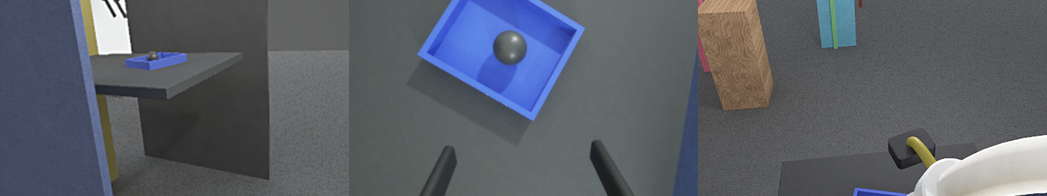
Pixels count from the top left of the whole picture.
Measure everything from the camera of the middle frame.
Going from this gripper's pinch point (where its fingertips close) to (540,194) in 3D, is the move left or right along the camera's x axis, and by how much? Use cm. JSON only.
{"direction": "right", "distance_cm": 2.3}

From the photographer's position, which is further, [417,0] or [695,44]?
[695,44]

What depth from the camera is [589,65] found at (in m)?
0.293

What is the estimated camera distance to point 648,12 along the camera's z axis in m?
0.307

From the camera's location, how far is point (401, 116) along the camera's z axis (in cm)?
26.5

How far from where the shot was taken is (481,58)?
0.905ft

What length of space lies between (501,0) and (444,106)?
0.161m

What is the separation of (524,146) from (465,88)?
4.34 inches

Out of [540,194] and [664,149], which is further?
[664,149]

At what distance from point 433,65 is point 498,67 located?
0.084m

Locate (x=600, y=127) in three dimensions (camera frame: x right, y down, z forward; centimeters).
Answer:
(10.8, 4.1, 29.0)

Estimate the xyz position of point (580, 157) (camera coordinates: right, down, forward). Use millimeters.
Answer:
(77, 81, 285)

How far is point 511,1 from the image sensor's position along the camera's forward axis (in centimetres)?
28.4

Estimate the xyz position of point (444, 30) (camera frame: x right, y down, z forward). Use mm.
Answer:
(-99, -84, 261)

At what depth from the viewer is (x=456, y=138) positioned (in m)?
0.270

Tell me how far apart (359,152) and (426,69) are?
0.130 meters

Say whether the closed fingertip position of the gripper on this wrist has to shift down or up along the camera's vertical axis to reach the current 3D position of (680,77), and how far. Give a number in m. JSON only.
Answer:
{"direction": "up", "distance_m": 0.060}

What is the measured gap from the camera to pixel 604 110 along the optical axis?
292 millimetres

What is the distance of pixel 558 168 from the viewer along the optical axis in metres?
0.281

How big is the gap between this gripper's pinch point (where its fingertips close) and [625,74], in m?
0.243

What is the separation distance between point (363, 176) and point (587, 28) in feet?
1.149

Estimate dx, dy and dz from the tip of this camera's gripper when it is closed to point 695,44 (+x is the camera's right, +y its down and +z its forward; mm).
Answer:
(258, -109, 198)

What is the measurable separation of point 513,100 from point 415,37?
0.152 m

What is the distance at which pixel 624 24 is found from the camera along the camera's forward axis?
0.302 m
